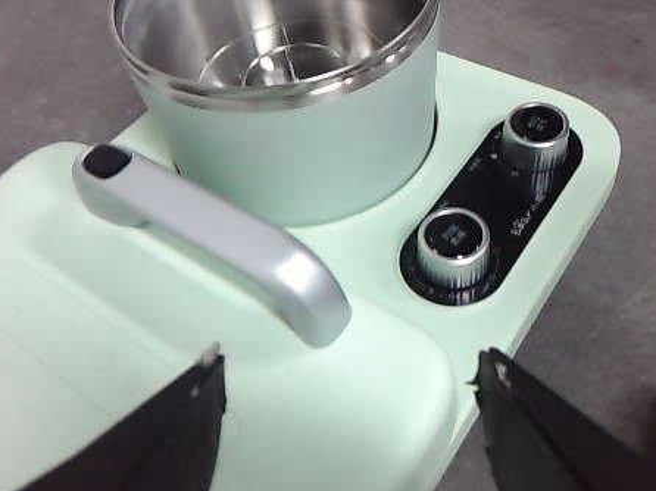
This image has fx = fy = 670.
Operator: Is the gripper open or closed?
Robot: The gripper is open.
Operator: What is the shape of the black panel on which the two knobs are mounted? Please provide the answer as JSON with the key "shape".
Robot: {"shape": "elongated with rounded ends"}
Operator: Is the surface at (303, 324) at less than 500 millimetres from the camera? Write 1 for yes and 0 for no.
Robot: 1
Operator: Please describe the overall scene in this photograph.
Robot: A pale green kitchen appliance rests on a dark grey surface, with an open metal-lined pot at the back and two silver knobs on a black panel to the right. In the foreground is a pale green lid with a silver handle. The dark fingers of a gripper are visible at the lower edge of the view.
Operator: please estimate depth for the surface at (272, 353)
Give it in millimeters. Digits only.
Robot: 266
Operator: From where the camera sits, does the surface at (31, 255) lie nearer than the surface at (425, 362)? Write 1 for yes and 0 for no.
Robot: 0
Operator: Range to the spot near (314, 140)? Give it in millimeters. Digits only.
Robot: 296
